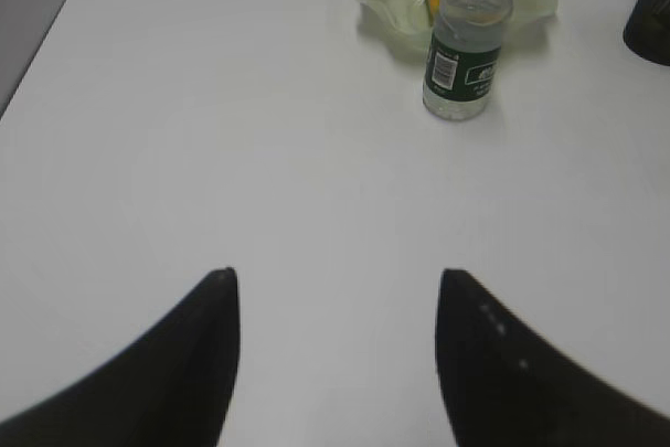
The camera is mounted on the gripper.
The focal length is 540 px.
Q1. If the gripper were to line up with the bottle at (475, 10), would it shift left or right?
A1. Right

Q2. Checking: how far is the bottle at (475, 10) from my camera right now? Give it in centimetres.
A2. 40.8 cm

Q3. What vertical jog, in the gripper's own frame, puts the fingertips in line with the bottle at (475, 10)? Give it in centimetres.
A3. 3.6 cm up

